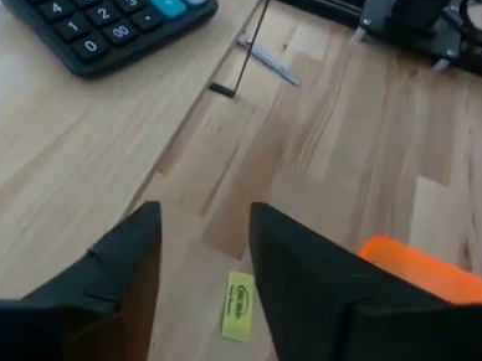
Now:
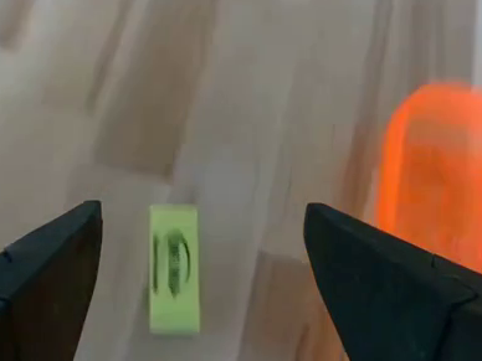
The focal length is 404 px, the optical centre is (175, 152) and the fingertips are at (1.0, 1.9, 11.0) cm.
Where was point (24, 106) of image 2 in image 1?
[168, 206]
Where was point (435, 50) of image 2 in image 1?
[388, 222]
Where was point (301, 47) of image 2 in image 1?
[316, 207]
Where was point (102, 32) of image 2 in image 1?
[213, 178]
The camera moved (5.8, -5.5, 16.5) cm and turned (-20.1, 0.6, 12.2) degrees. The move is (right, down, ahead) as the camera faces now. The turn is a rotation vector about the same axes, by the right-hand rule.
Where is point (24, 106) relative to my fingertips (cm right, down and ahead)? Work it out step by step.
Same point in image 1: (168, 206)
Lens distortion: small
Without the rotation = (168, 206) rotated by (20.1, -0.6, -12.2) degrees = (160, 64)
Disparity in x = 160 − 24 = 136 px
Pixels from centre = 160 − 175 = -15 px
Depth = (focal length × move right − pixels from centre × move ahead) / disparity = (404 × 5.8 − (-15) × 16.5) / 136 = (2343.2 − (-247.5)) / 136 = 2590.7 / 136 = 19.0 cm
Right of the camera = (x − centre x) × depth / focal length = (24 − 175) × 19.0 / 404 = -7.1 cm
Down from the camera = (y − centre y) × depth / focal length = (106 − 152) × 19.0 / 404 = -2.2 cm
From the fingertips = (right, down, depth) − fingertips = (-7.1, -2.2, 19.0) − (1.0, 1.9, 11.0) = (-8.1, -4.1, 8.0) cm
Would the fingertips close on that exact spot? no
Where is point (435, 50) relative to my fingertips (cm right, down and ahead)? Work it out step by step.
Same point in image 1: (388, 222)
Lens distortion: small
Without the rotation = (388, 222) rotated by (20.1, -0.6, -12.2) degrees = (382, 33)
Disparity in x = 382 − 435 = -53 px
Pixels from centre = 382 − 175 = 207 px
Depth = (focal length × move right − pixels from centre × move ahead) / disparity = (404 × 5.8 − 207 × 16.5) / (-53) = (2343.2 − 3415.5) / (-53) = -1072.3 / (-53) = 20.2 cm
Right of the camera ≈ 13.2 cm
Down from the camera ≈ -5.2 cm
From the fingertips = (right, down, depth) − fingertips = (13.2, -5.2, 20.2) − (1.0, 1.9, 11.0) = (12.2, -7.1, 9.2) cm
Would the fingertips close on that exact spot? no
